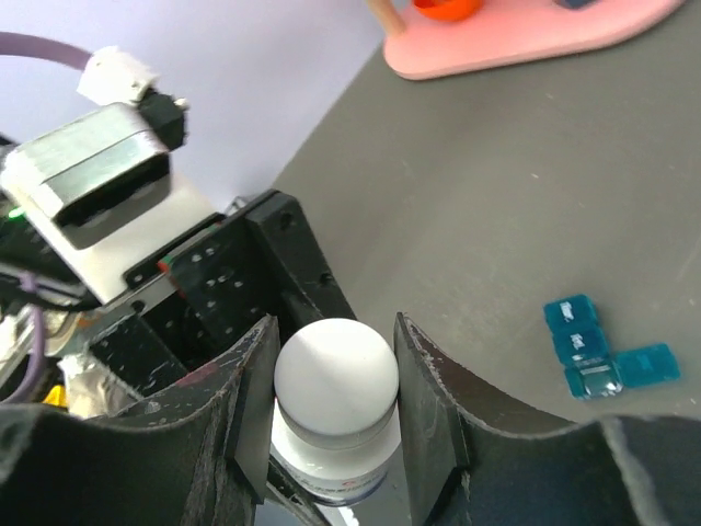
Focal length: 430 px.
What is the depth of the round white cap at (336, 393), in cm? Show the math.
Physical span ≈ 3.7 cm
Edges: (336, 319), (336, 436)
Span in pixels = 436 - 319 = 117 px
Depth = focal length * physical span / span in pixels = 430 * 3.7 / 117 = 13.6 cm
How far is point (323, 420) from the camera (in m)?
0.123
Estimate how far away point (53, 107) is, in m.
0.582
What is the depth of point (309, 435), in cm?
12.6
